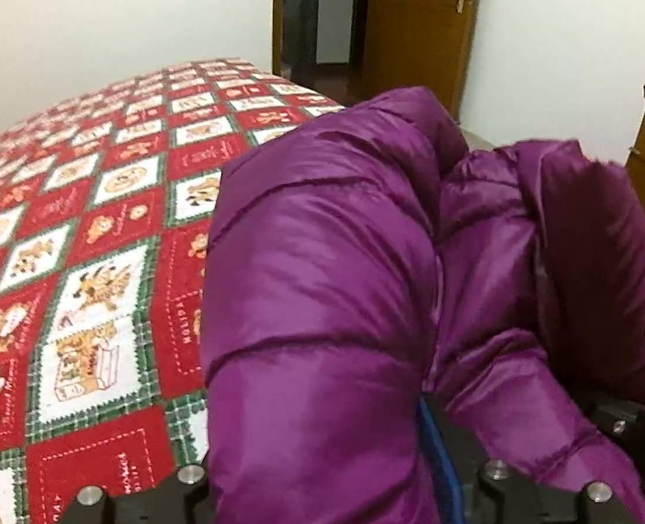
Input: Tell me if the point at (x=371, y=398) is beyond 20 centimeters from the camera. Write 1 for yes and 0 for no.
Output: 0
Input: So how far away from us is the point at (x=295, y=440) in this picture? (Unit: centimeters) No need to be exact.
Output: 7 centimeters.
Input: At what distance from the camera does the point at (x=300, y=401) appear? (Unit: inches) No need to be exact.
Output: 3 inches.
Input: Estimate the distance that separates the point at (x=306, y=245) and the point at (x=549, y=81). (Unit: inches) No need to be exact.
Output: 81 inches.
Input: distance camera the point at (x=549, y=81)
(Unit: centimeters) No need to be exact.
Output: 148 centimeters.
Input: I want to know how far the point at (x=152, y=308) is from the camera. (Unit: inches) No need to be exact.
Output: 8 inches.
